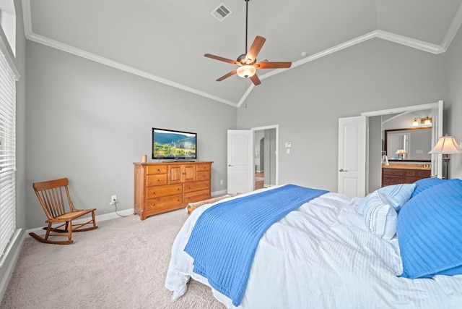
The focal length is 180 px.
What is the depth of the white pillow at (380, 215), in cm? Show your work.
Endpoints: (368, 196), (395, 234)
Real size ≈ 30.5 cm
Size in the image = √((395 − 368)² + (234 − 196)²) = 47 px
Distance from the camera = focal length × real size ÷ size in the image = 180 × 30.5 ÷ 47 = 116.8 cm
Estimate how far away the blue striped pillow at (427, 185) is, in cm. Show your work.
Endpoints: (411, 196), (444, 180)
Real size ≈ 31.6 cm
Size in the image = √((444 − 411)² + (196 − 180)²) = 37 px
Distance from the camera = focal length × real size ÷ size in the image = 180 × 31.6 ÷ 37 = 153.7 cm
